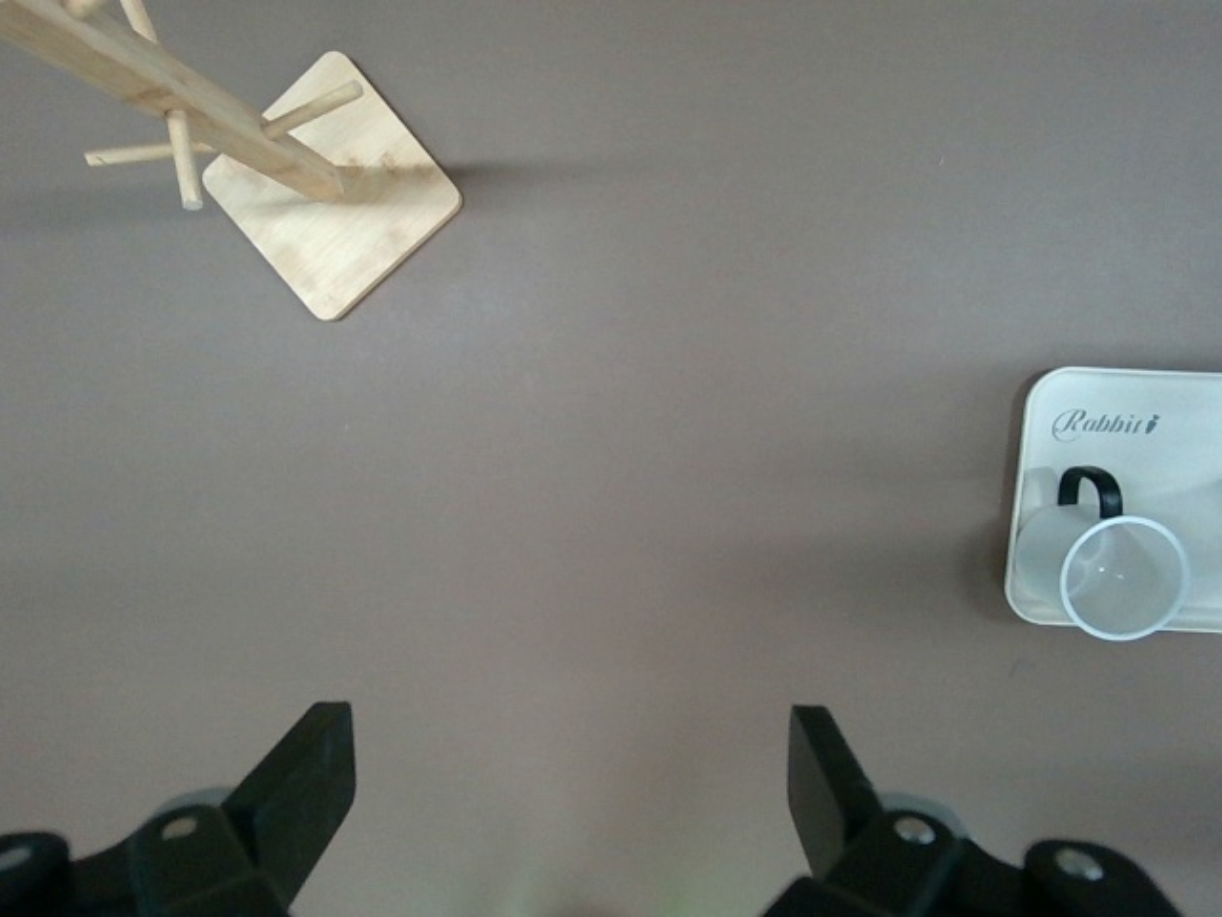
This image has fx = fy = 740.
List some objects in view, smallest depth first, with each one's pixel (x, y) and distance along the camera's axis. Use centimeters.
- wooden mug rack: [333, 190]; 59.0 cm
- white mug: [1116, 575]; 60.5 cm
- white tray: [1159, 432]; 61.8 cm

